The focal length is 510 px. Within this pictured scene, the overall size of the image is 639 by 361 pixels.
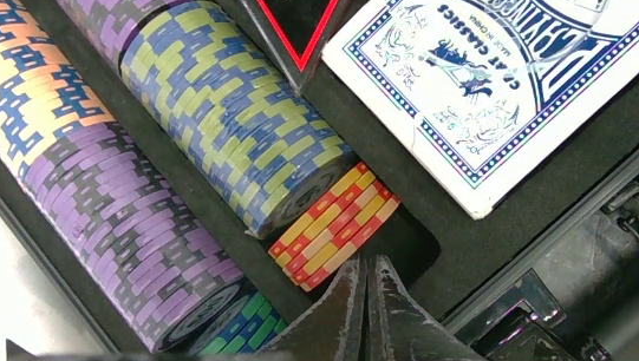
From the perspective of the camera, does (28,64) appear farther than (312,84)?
Yes

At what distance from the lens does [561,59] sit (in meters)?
0.127

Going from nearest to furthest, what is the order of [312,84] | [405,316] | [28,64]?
[405,316] → [312,84] → [28,64]

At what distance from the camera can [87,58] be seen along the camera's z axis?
0.182 meters

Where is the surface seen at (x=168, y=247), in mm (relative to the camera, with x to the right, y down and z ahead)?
(-44, 20, 157)

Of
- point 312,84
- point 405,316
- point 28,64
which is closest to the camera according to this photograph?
point 405,316

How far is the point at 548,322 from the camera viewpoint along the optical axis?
0.456 feet

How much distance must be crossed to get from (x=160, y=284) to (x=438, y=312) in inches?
3.19

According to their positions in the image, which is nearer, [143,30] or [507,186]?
[507,186]

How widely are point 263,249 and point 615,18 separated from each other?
0.117 meters

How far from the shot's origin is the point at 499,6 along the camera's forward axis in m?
0.131

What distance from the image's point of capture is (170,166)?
170 millimetres

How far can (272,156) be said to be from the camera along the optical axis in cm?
14.1

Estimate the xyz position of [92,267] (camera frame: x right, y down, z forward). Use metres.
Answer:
(-0.068, 0.026, 0.161)

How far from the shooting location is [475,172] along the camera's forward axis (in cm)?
13.4

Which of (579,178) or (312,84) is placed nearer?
(579,178)

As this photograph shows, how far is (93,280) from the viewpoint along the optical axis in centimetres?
17.7

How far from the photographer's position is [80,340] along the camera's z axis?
0.205 m

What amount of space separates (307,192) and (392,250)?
0.031 m

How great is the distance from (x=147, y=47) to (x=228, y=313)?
82 mm

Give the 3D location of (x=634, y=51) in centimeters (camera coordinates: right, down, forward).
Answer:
(8.0, -3.3, 12.3)

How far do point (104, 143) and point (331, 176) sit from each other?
74mm

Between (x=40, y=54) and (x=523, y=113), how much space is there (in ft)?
0.506
